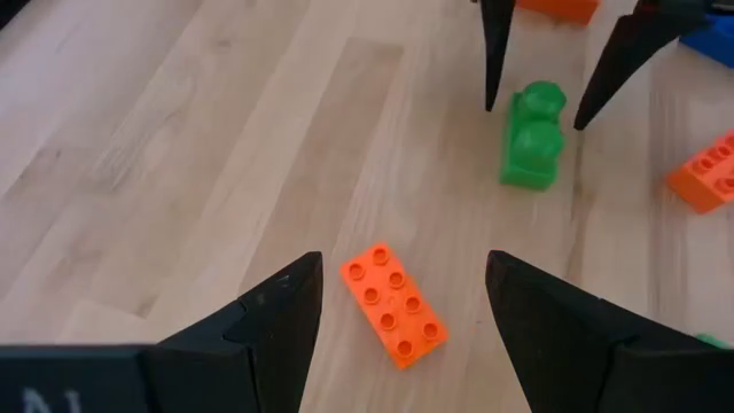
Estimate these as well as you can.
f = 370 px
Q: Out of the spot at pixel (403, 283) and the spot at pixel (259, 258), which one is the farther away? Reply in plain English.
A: From the camera's viewpoint, the farther of the spot at pixel (403, 283) and the spot at pixel (259, 258) is the spot at pixel (259, 258).
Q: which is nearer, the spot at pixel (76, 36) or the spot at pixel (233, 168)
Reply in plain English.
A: In the depth comparison of the spot at pixel (76, 36) and the spot at pixel (233, 168), the closer one is the spot at pixel (233, 168).
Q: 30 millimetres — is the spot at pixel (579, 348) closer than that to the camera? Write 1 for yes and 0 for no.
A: 0
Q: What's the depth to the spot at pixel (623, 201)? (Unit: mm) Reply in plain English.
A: The camera depth at the spot at pixel (623, 201) is 237 millimetres.
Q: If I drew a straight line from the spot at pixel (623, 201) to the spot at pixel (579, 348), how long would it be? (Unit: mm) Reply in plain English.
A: Measured in 3D, the distance from the spot at pixel (623, 201) to the spot at pixel (579, 348) is 214 millimetres.
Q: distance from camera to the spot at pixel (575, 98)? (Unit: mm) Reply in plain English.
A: The depth of the spot at pixel (575, 98) is 271 millimetres.
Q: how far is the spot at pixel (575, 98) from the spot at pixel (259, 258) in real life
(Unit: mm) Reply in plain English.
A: The direct distance between the spot at pixel (259, 258) and the spot at pixel (575, 98) works out to 249 millimetres.
